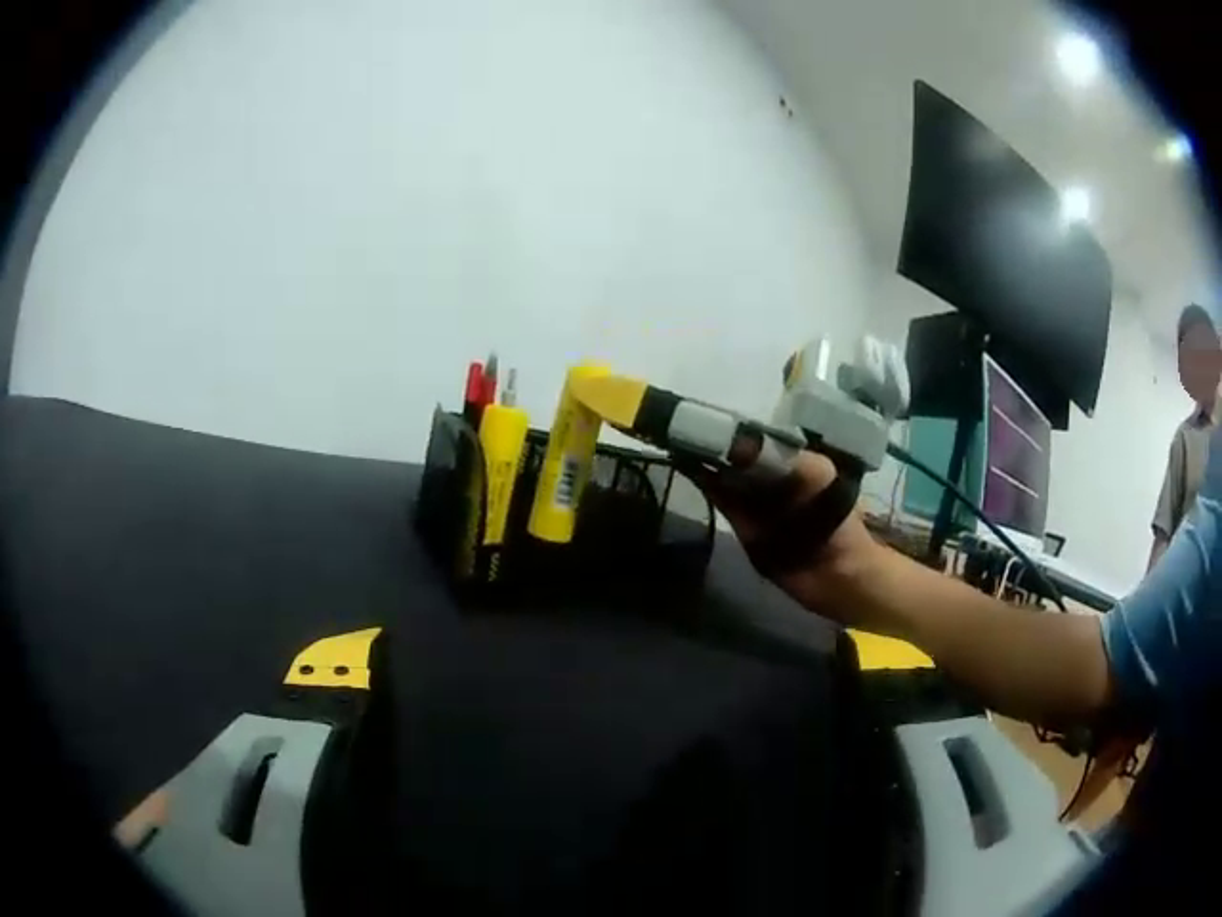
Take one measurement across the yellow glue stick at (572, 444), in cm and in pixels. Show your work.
Actual size ~ 11.1 cm
Opposite edges: (548, 541), (592, 365)
Size in the image = sqrt((592 - 548)**2 + (541 - 365)**2) = 181 px
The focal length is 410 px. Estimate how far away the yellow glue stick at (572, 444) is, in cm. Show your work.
Distance = focal length * actual size / size in the image = 410 * 11.1 / 181 = 25.1 cm
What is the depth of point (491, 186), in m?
0.517
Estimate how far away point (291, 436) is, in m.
0.416
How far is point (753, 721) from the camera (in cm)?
15.8
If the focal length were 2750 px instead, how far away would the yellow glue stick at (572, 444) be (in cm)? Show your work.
Distance = focal length * actual size / size in the image = 2750 * 11.1 / 181 = 168.6 cm
